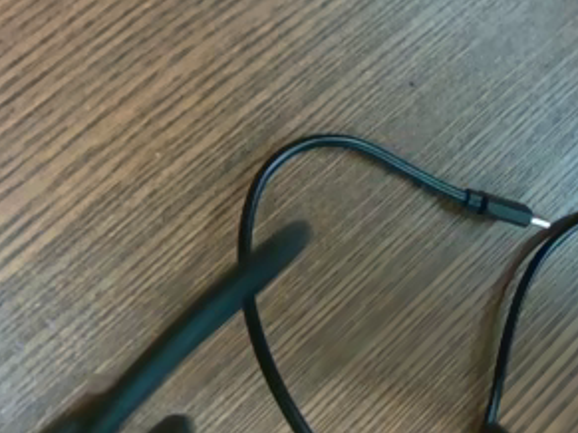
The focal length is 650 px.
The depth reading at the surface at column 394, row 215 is nineteen centimetres.
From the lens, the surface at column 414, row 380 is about nineteen centimetres away.
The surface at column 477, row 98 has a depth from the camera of nineteen centimetres.
